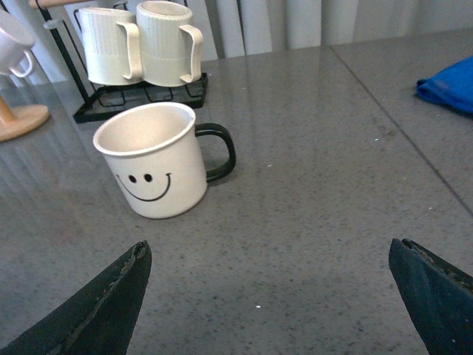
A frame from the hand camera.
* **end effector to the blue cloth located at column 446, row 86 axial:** 31.3cm
